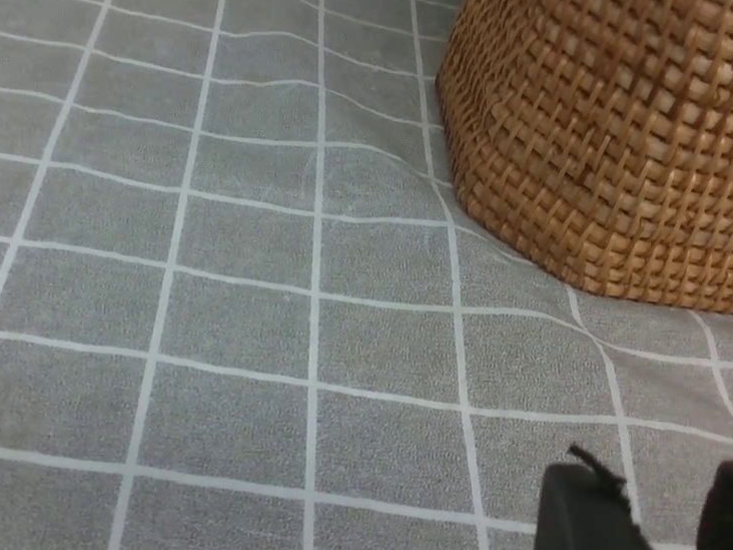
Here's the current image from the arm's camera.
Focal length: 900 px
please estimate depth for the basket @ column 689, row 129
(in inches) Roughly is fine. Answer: about 11 inches
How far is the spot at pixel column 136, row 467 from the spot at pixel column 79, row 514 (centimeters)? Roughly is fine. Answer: about 2 centimeters
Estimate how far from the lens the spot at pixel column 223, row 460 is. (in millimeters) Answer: about 240 millimeters
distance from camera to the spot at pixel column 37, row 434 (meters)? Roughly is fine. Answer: about 0.23 meters
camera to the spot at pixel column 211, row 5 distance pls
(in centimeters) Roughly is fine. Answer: about 41 centimeters
